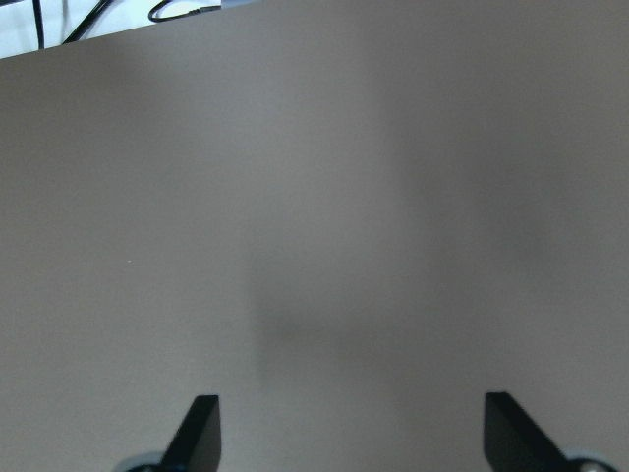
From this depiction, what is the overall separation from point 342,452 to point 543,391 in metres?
0.101

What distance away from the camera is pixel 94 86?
0.275 metres

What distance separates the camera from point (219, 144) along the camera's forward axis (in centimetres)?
26.3

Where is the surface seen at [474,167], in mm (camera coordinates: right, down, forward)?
(88, -39, 253)

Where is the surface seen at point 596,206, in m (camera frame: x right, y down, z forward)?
(0.150, -0.017, 0.244)

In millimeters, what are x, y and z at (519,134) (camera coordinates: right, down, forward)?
(115, -59, 257)

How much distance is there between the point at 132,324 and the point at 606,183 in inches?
10.41

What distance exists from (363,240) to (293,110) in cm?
8.8

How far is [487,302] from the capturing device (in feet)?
0.763

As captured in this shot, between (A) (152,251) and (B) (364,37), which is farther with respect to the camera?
(B) (364,37)

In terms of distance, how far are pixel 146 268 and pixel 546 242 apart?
0.213 meters

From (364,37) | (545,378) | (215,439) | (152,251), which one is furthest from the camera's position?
(364,37)

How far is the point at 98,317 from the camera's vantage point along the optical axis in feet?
0.786

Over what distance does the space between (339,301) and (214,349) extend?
68 millimetres

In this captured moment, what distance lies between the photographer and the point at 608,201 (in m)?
0.244

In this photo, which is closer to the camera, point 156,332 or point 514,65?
point 156,332

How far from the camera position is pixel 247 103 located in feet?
0.883

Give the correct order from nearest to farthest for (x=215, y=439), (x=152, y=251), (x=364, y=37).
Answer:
1. (x=215, y=439)
2. (x=152, y=251)
3. (x=364, y=37)

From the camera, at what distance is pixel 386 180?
0.254 meters

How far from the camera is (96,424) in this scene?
0.225 meters

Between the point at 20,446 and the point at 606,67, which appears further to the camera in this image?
the point at 606,67

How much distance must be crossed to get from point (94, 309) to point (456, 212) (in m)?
0.199

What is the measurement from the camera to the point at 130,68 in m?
0.277
